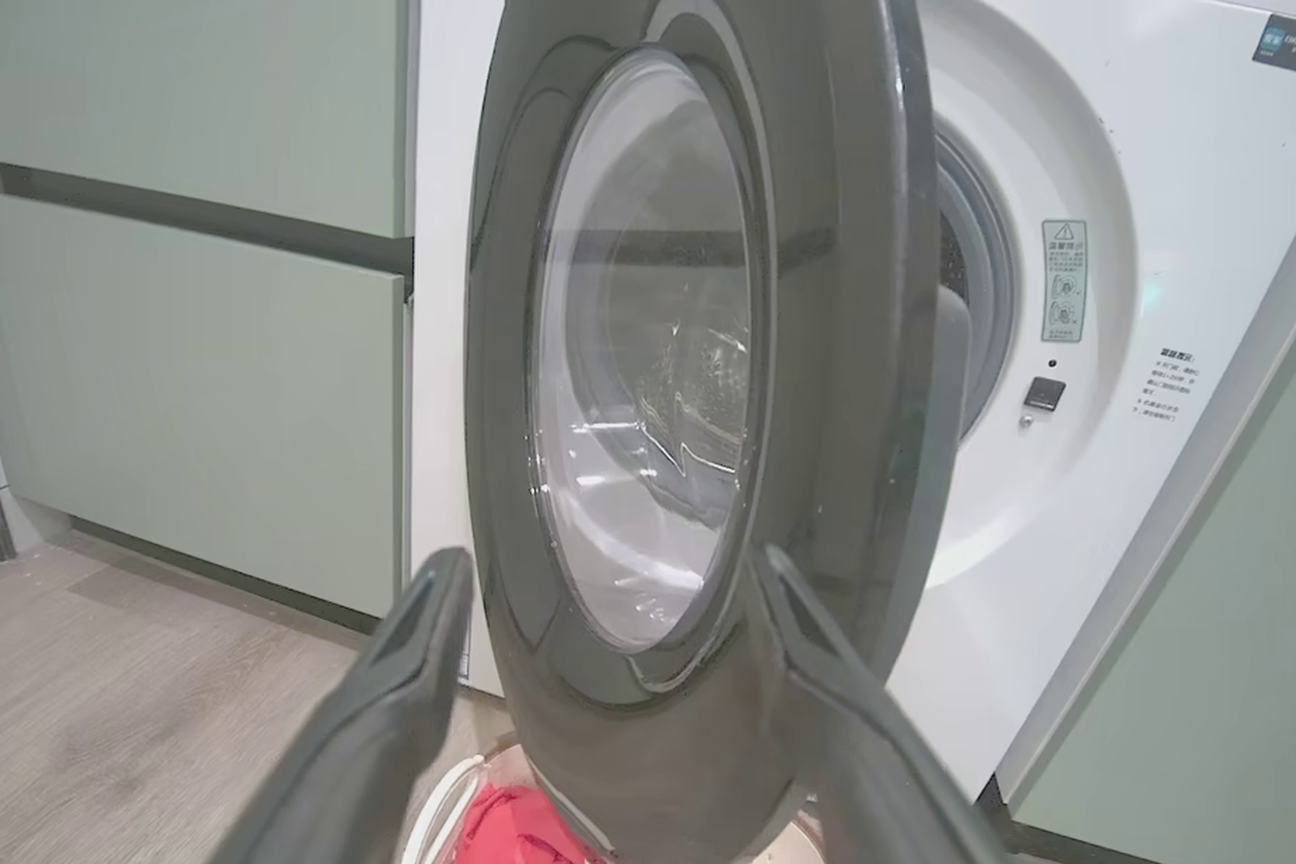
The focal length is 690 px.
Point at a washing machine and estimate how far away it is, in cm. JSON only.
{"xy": [1119, 170], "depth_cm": 41.8}
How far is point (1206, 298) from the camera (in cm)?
43.1
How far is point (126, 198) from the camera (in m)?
0.643
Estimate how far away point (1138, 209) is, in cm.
42.2
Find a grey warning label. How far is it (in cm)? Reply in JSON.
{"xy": [1063, 233], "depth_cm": 45.4}
